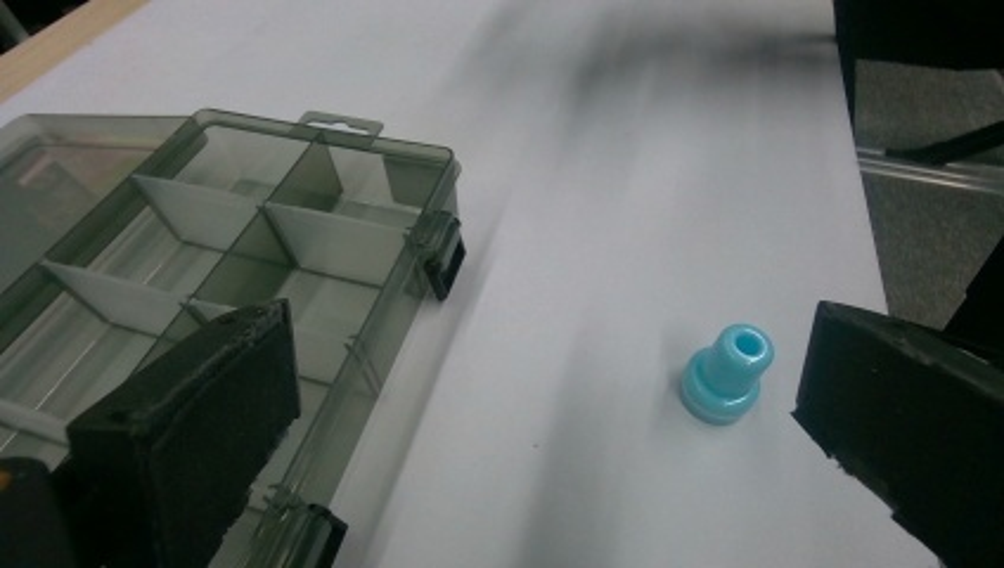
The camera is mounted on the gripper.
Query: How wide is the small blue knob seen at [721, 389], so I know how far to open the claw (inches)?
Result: I'd estimate 1 in.
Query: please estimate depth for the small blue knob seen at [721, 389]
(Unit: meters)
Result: I'd estimate 0.18 m.
